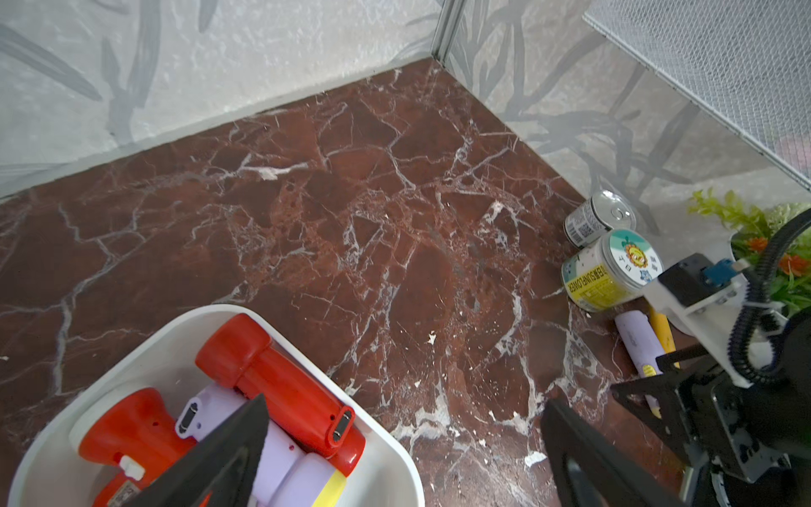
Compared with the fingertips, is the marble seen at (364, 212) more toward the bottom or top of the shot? top
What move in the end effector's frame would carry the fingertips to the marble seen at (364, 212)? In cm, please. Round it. 5 centimeters to the left, 4 centimeters down and 31 centimeters forward
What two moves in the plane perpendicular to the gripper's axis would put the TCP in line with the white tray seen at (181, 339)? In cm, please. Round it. 18 centimeters to the left and 8 centimeters down
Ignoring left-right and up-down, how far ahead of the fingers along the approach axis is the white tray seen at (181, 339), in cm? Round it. 12 centimeters
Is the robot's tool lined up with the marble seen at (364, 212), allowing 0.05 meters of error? no
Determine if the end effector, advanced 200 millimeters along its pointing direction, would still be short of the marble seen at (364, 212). yes
